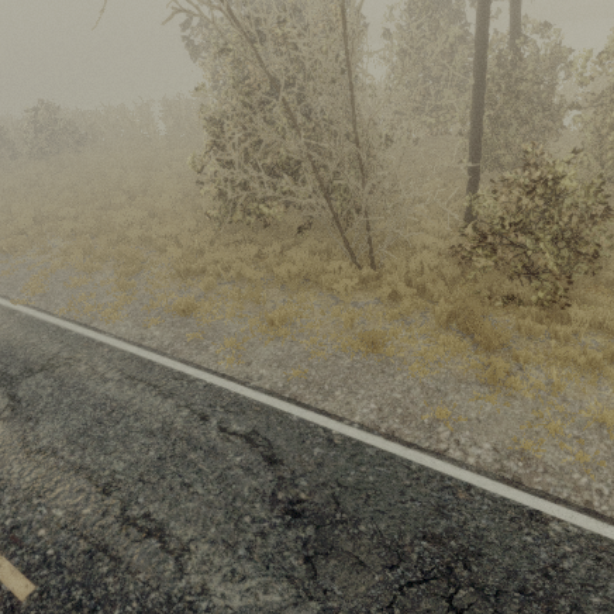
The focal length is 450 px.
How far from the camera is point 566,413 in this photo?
244 inches

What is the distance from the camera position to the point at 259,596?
4.84 metres

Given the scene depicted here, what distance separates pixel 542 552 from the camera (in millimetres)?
4644

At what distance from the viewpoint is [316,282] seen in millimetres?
10369

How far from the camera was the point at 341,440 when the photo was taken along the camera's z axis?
640 centimetres

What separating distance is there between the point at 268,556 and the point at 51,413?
4891 millimetres

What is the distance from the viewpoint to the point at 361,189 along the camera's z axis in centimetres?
901

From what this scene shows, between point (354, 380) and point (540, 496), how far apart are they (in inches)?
128

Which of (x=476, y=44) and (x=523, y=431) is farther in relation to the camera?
(x=476, y=44)

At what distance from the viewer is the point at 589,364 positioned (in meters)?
6.75

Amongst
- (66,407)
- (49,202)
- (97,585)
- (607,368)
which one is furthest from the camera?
(49,202)

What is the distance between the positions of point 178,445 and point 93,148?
2154cm

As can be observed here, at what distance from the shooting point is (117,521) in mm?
5950

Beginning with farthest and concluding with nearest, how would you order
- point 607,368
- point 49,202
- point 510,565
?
point 49,202, point 607,368, point 510,565

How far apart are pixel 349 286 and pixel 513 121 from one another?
256 inches

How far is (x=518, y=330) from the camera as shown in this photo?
7726 mm

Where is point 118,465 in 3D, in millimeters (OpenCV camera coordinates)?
(-2699, 2309, 6725)

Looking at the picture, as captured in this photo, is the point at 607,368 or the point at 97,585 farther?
the point at 607,368

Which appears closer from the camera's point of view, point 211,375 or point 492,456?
point 492,456

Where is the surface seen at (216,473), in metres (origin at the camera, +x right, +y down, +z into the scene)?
(-1.23, 2.31, 6.29)

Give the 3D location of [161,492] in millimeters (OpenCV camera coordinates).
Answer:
(-1939, 2505, 6201)

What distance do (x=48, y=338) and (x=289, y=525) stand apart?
7.28m
